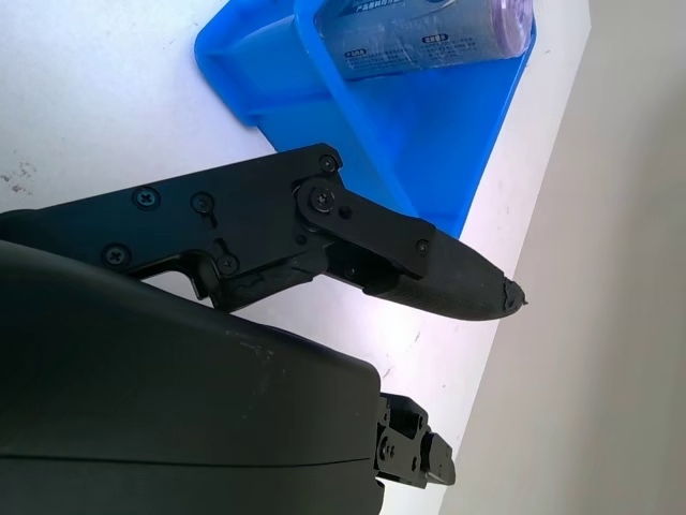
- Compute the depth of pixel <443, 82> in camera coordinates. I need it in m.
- around 0.336 m
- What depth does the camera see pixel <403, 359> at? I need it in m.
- around 0.390 m
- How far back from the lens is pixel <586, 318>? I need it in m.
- around 0.632 m
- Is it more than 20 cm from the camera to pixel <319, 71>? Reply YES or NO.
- NO
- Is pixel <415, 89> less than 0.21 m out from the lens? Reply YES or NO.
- NO
